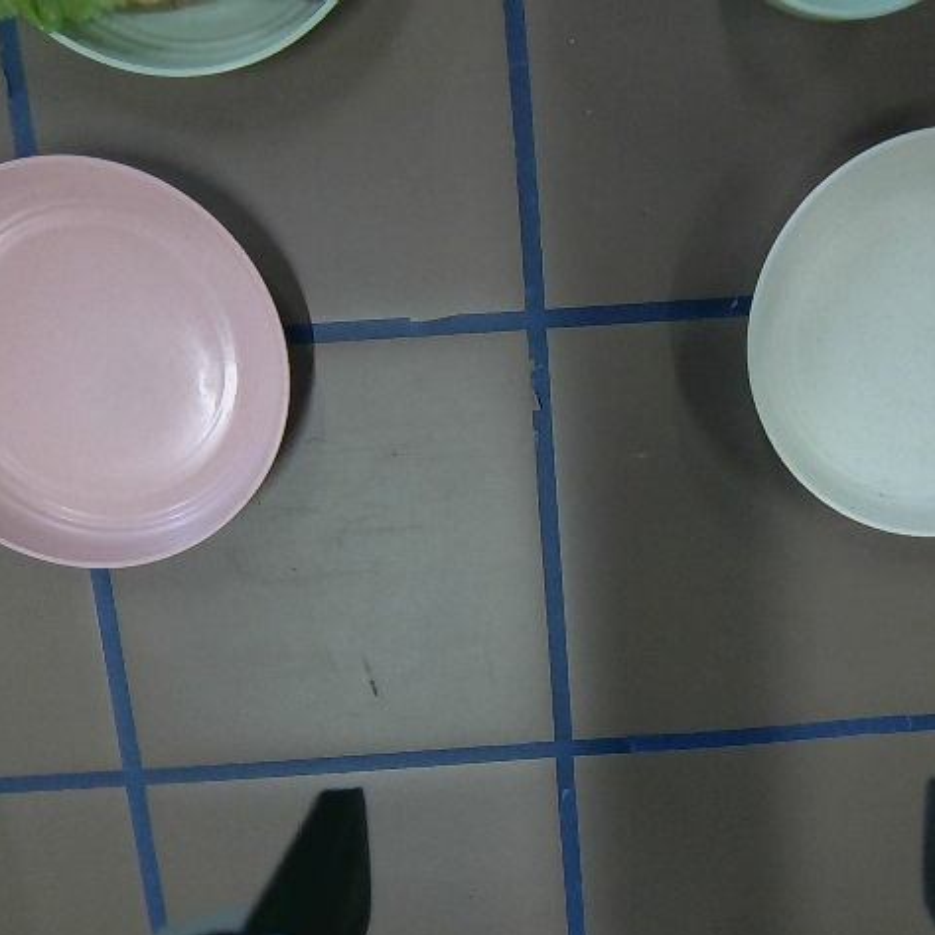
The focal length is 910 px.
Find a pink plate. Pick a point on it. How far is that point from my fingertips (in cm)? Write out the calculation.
Where the fingertips would meet: pixel (640, 805), depth ≈ 16.0 cm
Pink plate: pixel (111, 356), depth ≈ 46.3 cm
Ahead = object depth − fingertip depth = 46.3 − 16.0 = 30.3 cm
Right of the fingertips ≈ -24.4 cm
Down from the fingertips ≈ -11.9 cm
Straight-line distance = √(ahead² + right² + down²) = √(30.3² + (-24.4)² + (-11.9)²) = 40.7 cm
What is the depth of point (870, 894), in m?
0.541
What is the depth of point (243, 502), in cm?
46.1
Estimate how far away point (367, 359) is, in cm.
47.0
